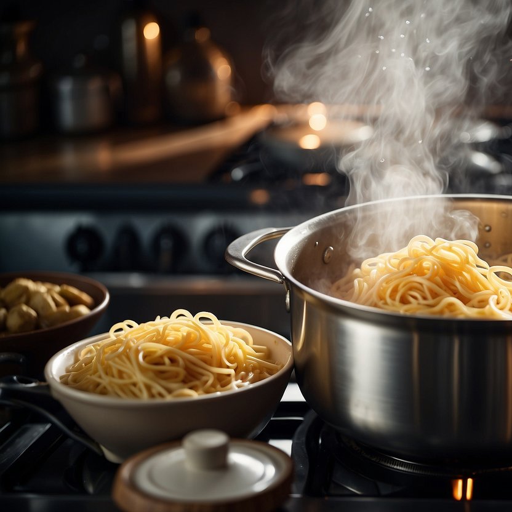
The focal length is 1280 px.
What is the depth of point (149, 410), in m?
0.822
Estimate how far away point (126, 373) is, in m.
0.864
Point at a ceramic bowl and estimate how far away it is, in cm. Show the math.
Pixel: (169, 414)
Edges: (69, 412), (284, 389)
Size in the image = √((284 − 69)² + (412 − 389)²) = 216 px
Actual size ≈ 14.2 cm
Depth = focal length × actual size ÷ size in the image = 1280 × 14.2 ÷ 216 = 84.1 cm
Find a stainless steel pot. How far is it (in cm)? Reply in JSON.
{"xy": [476, 356], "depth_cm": 79.0}
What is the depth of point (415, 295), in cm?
93.9
